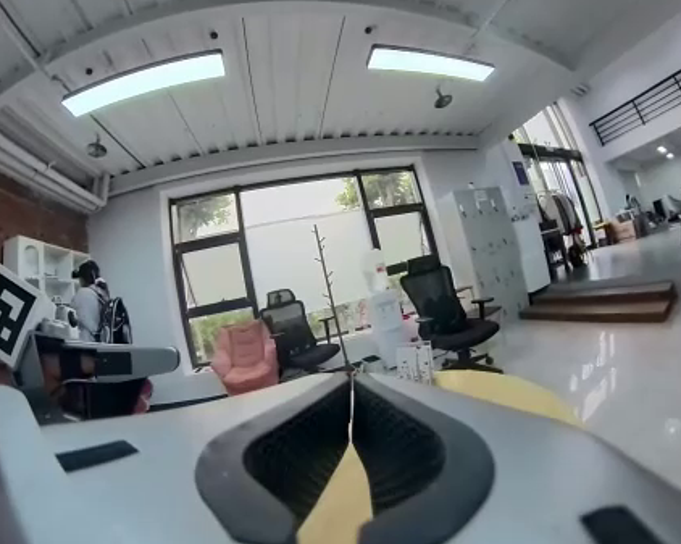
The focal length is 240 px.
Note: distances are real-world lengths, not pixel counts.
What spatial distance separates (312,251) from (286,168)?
112.1 centimetres

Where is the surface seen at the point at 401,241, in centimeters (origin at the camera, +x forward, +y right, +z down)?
(346.5, 88.3, -44.5)

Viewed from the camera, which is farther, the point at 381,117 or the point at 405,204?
the point at 405,204

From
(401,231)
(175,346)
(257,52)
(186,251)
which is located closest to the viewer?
(257,52)

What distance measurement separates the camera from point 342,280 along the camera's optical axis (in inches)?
127.34

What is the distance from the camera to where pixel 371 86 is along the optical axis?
2086mm

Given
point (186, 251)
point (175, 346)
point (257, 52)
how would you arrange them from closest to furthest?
point (257, 52), point (175, 346), point (186, 251)

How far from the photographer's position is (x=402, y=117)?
2698mm

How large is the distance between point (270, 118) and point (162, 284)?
228.7cm

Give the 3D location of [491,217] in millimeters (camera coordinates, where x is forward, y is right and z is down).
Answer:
(2842, 1990, -707)

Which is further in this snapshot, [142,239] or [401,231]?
[401,231]

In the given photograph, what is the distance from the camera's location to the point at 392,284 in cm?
336.2

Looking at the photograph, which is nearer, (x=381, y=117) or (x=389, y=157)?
(x=381, y=117)

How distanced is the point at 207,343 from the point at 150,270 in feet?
3.736

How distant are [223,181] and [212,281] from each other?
4.257 feet

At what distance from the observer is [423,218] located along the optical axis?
3510 millimetres

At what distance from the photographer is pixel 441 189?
10.736ft

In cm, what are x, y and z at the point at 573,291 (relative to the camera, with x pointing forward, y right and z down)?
(232.5, 290.2, 29.0)

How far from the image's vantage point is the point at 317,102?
2.209 metres

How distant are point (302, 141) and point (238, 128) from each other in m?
0.846

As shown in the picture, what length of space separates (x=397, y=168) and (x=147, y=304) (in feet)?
12.862

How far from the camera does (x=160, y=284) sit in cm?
255.8

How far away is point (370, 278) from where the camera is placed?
8.736 ft
